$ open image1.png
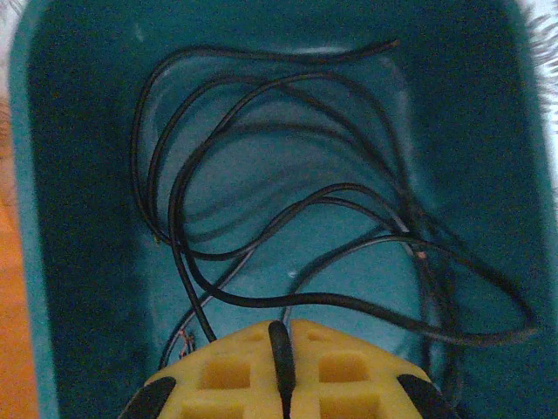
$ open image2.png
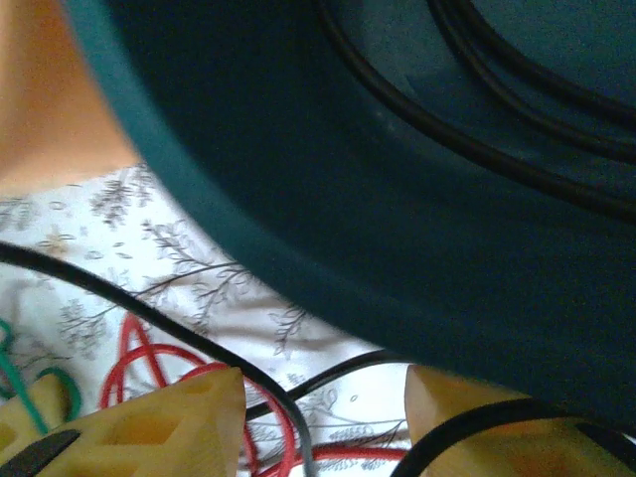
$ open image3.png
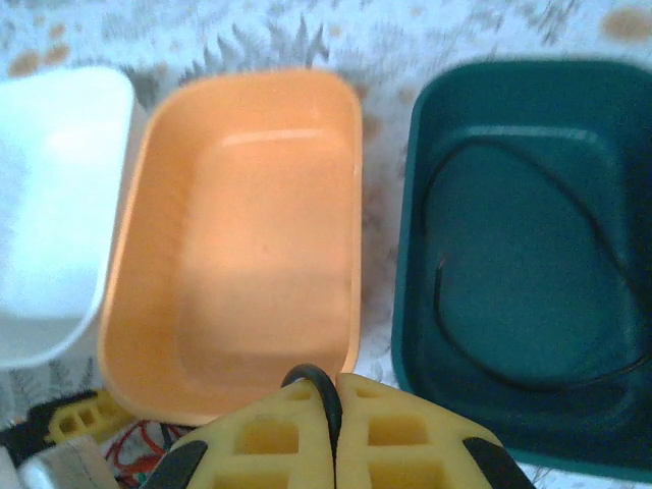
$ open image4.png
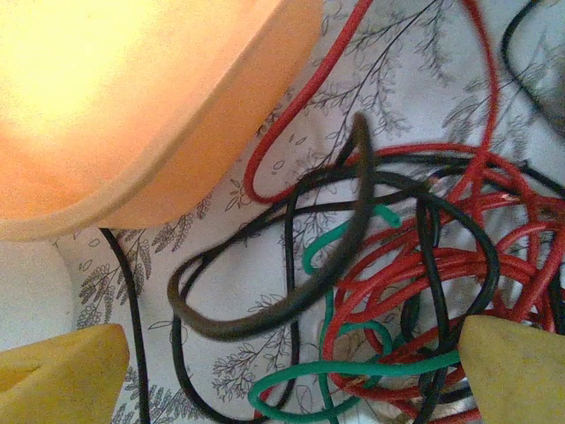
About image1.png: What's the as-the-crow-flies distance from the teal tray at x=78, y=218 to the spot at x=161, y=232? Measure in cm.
approx. 4.5 centimetres
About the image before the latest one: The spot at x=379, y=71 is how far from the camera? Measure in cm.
approx. 36.1 centimetres
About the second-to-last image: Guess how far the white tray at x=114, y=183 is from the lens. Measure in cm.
approx. 28.5 centimetres
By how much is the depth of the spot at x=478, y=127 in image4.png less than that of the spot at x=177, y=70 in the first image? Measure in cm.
2.3 centimetres
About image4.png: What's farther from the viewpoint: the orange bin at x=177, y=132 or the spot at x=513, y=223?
the spot at x=513, y=223
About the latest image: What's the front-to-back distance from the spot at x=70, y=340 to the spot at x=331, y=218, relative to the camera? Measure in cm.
approx. 5.9 centimetres
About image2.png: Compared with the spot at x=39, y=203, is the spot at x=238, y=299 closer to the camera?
yes
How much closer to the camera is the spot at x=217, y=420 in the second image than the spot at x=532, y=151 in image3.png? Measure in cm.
23.4 centimetres
